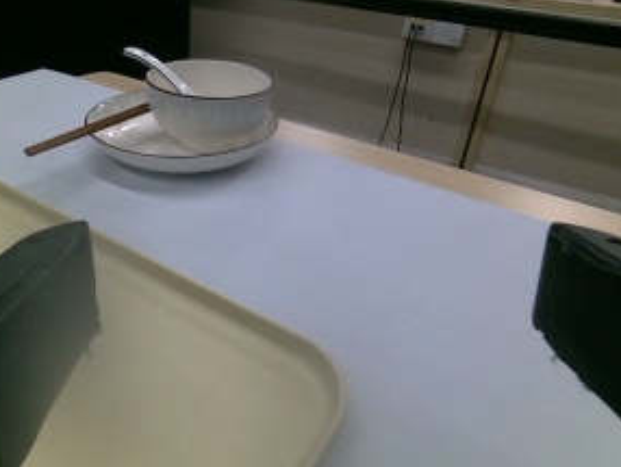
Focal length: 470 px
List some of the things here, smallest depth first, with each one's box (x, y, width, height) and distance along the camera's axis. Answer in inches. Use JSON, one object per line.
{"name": "white bowl", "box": [145, 59, 126, 93], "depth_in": 15.3}
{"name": "brown wooden chopstick", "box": [24, 102, 126, 54], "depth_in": 15.8}
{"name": "white spoon", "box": [124, 46, 71, 50], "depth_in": 17.2}
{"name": "white plate", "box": [87, 91, 191, 83], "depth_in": 17.6}
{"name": "white power outlet", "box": [402, 17, 63, 31], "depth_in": 54.9}

